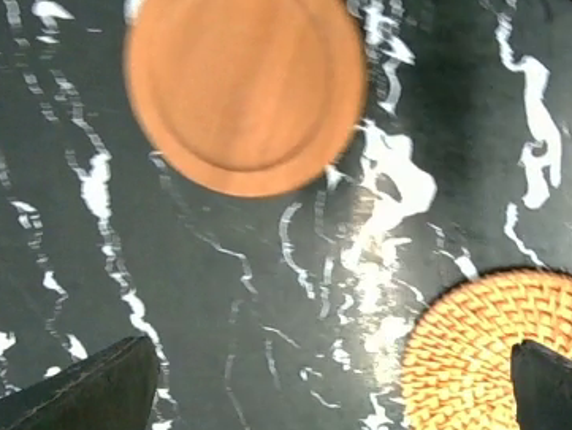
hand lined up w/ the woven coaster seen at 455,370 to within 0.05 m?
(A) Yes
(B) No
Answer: B
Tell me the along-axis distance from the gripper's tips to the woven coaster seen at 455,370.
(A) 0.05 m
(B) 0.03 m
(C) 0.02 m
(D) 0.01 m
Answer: A
